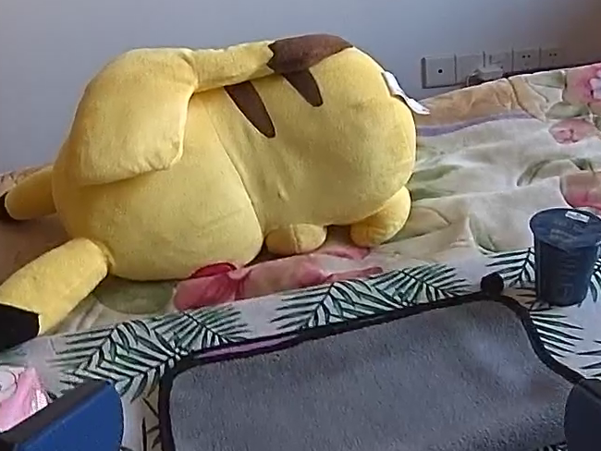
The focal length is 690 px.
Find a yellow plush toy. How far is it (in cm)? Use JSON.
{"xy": [190, 159], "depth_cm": 64.8}
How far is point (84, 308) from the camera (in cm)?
62.6
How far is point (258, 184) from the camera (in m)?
0.685
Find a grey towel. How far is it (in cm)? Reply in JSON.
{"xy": [334, 418], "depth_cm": 46.6}
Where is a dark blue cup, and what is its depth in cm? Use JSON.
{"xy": [570, 238], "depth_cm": 55.3}
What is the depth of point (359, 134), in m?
0.685
